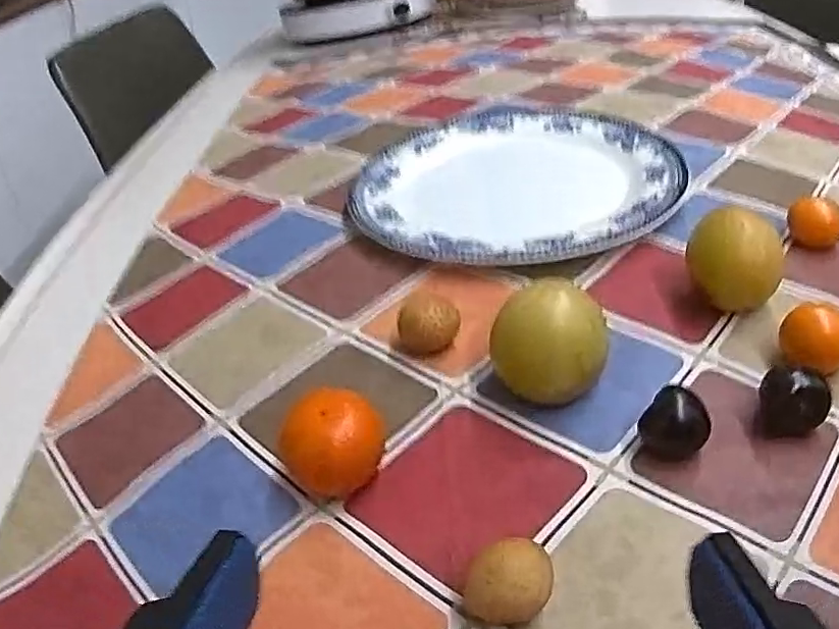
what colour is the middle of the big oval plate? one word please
white
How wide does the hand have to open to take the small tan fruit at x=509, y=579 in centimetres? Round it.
3 cm
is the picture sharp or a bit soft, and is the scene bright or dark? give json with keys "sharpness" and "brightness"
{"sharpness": "a bit soft", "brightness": "bright"}
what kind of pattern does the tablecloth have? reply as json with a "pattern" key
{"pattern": "multicoloured tiles"}
